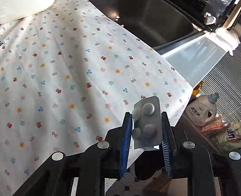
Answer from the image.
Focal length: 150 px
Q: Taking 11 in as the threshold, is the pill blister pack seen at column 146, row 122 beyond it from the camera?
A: no
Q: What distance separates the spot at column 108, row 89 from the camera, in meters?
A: about 0.213 m
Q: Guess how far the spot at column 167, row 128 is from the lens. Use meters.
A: about 0.095 m
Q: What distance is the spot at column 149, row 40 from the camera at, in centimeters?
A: about 55.4 cm
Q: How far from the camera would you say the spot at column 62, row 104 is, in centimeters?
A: about 19.5 cm
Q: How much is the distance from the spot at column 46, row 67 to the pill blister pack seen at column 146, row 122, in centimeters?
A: about 18.3 cm
